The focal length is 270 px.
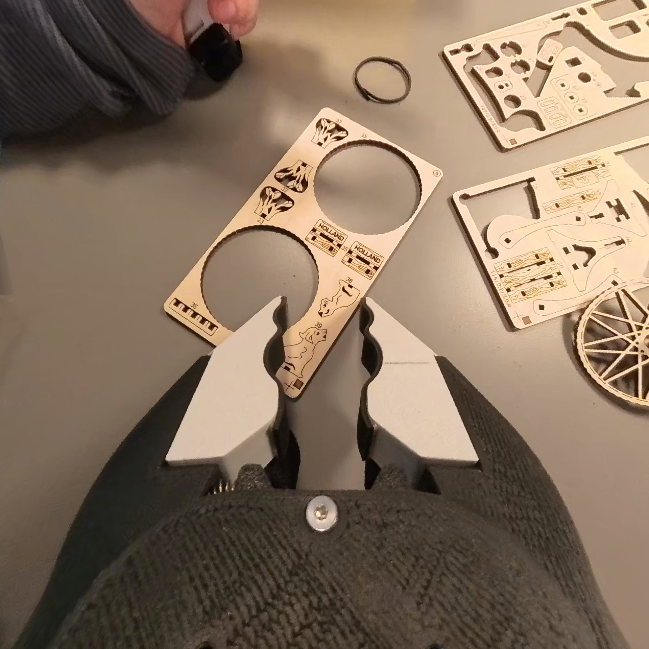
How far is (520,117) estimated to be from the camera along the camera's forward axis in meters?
0.18

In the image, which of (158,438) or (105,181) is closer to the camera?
(158,438)

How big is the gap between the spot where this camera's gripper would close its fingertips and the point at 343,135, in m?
0.11

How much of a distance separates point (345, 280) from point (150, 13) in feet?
0.55

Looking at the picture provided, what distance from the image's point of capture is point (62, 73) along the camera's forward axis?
14.6 centimetres

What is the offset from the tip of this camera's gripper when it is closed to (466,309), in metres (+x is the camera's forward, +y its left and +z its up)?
(0.003, -0.082, -0.005)

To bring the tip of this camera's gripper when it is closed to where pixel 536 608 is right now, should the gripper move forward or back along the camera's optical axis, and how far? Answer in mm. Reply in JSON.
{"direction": "back", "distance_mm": 114}

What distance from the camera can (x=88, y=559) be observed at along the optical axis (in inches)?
1.87

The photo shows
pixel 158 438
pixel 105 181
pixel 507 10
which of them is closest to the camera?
pixel 158 438

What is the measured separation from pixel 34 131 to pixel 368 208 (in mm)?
216

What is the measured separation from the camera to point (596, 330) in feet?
0.51

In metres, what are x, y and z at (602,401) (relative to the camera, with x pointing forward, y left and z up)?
(0.147, -0.150, -0.041)

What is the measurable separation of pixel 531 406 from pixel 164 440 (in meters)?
0.17

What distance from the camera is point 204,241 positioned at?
0.16 meters

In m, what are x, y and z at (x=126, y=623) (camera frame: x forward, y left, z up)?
(0.039, 0.028, -0.042)

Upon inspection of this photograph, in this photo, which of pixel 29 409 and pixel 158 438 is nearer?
pixel 158 438

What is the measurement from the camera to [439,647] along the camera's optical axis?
37mm

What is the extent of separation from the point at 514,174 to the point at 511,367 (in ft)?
0.41

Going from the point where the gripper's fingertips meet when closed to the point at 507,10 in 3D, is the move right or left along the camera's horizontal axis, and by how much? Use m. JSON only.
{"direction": "right", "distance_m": 0.136}

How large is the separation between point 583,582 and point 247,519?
5.8 centimetres

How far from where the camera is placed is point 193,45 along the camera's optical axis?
166mm

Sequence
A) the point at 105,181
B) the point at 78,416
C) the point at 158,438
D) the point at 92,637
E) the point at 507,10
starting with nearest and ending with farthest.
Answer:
the point at 92,637
the point at 158,438
the point at 78,416
the point at 105,181
the point at 507,10

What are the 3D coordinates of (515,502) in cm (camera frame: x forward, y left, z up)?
(5.5, -3.9, -3.6)

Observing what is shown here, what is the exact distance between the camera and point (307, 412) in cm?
14.4

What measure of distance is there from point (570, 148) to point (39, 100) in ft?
1.06

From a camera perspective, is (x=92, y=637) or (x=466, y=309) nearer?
(x=92, y=637)

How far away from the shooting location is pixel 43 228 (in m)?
0.16
